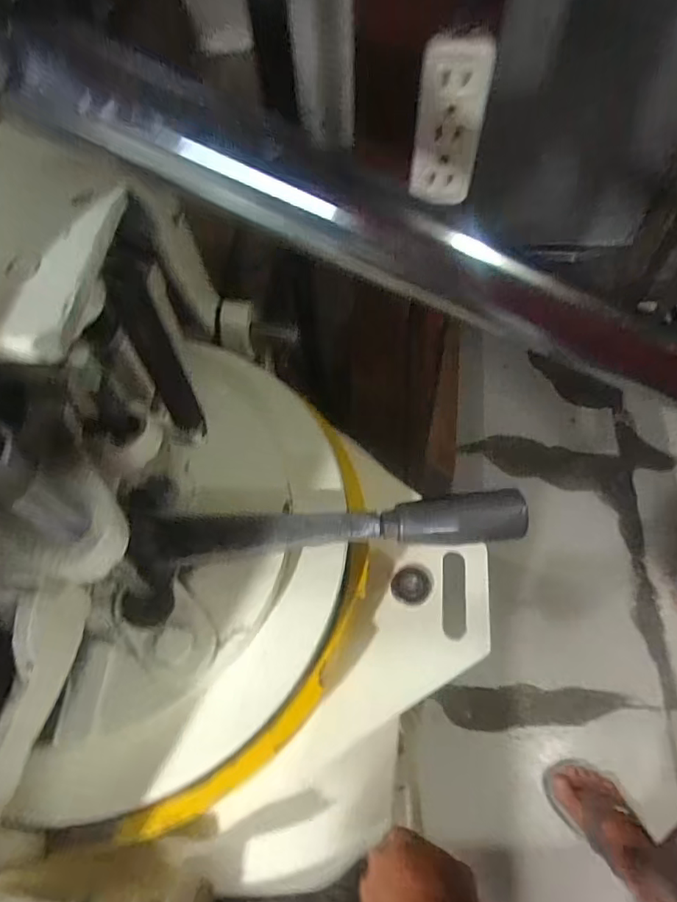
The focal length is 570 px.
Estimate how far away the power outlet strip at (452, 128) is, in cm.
38.6
